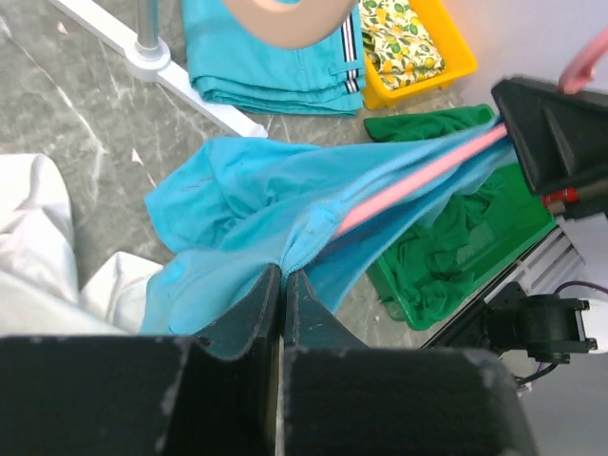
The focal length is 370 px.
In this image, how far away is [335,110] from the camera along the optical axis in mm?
581

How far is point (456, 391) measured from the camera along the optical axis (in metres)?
0.032

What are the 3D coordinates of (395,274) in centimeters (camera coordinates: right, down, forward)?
(12.1, 5.7, 48.3)

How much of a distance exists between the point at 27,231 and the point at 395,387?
40.9cm

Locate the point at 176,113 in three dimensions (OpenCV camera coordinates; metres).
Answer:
(-0.171, -0.158, 0.500)

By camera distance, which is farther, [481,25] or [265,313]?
[481,25]

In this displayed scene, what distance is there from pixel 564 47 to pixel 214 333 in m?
0.741

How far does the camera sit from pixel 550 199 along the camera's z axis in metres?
0.233

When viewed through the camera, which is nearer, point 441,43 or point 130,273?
point 130,273

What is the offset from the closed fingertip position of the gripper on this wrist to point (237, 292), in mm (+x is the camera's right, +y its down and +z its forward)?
(-23, 10, 16)

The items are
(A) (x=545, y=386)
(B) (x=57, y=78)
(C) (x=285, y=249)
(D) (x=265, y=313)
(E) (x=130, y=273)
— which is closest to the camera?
(D) (x=265, y=313)

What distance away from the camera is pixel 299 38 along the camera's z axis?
15.0cm

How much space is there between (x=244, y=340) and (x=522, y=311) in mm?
539

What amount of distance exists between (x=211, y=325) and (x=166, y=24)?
575 mm

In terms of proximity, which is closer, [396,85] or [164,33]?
[164,33]

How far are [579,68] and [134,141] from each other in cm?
45.3

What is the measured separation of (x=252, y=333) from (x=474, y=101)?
792mm

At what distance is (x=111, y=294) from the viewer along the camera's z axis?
0.397 meters

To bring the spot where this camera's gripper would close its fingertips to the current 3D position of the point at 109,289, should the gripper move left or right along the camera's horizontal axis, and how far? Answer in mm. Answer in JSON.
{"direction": "left", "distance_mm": 201}

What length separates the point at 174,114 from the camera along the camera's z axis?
0.498 meters

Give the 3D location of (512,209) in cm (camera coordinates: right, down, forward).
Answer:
(38.5, -3.8, 67.7)

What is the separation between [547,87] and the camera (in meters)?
0.232

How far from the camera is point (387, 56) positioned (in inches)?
24.56

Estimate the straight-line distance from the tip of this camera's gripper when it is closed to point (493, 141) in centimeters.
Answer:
18.1

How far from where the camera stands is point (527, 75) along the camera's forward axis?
0.645 meters

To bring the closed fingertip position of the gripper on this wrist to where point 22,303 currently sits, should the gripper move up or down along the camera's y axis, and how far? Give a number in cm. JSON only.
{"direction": "down", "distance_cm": 4.9}

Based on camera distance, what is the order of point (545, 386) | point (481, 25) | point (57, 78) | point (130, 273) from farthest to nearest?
point (481, 25)
point (545, 386)
point (57, 78)
point (130, 273)
